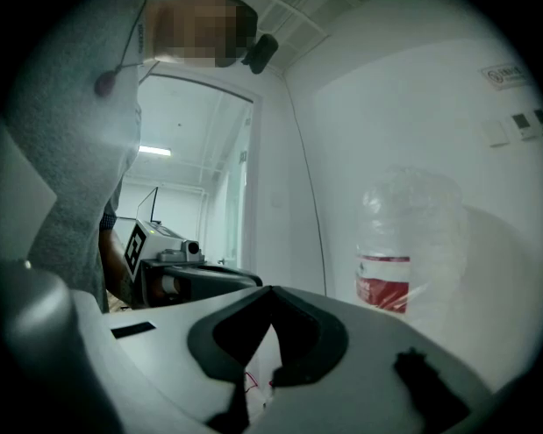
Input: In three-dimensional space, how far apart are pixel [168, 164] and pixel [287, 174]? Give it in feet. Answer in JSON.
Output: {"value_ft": 12.6}
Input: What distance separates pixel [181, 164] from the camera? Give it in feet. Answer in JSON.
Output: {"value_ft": 10.2}
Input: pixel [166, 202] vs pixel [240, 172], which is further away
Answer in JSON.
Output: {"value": "pixel [166, 202]"}
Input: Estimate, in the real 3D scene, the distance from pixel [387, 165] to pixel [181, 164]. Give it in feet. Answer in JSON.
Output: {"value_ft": 13.7}
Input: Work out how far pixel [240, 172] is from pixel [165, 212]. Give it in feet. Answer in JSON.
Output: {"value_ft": 12.9}
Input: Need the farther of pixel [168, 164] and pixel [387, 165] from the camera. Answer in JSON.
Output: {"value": "pixel [168, 164]"}
